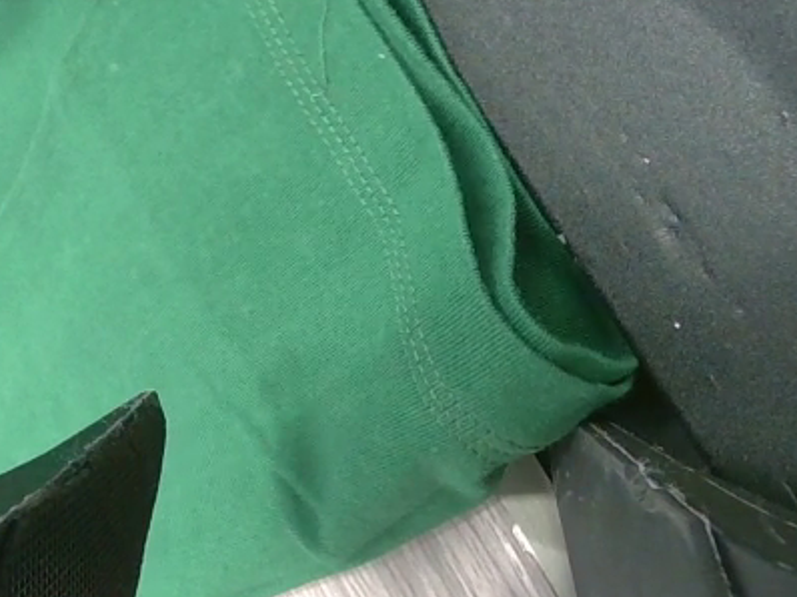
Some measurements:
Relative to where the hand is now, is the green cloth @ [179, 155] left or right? left
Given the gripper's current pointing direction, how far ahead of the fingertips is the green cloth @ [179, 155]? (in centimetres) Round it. roughly 6 cm
